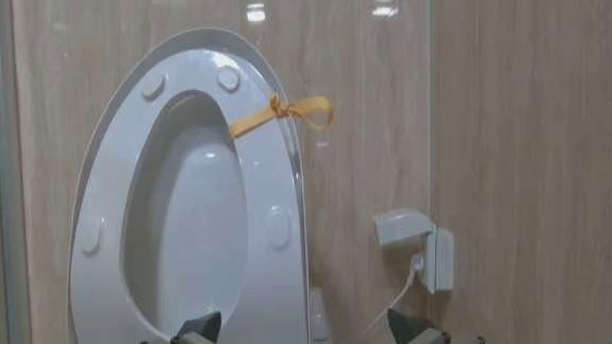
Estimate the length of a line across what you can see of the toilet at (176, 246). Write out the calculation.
True size ≈ 36.8 cm
Edges: (71, 251), (305, 241)
Apparent size = √((305 - 71)² + (251 - 241)²) = 234 px
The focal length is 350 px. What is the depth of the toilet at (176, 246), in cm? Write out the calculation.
Depth = focal length × true size / apparent size = 350 × 36.8 / 234 = 55.0 cm
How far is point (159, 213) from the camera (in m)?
0.601
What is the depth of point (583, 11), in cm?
34.5
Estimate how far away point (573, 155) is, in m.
0.357
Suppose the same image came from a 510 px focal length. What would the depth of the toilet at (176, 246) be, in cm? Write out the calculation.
Depth = focal length × true size / apparent size = 510 × 36.8 / 234 = 80.2 cm
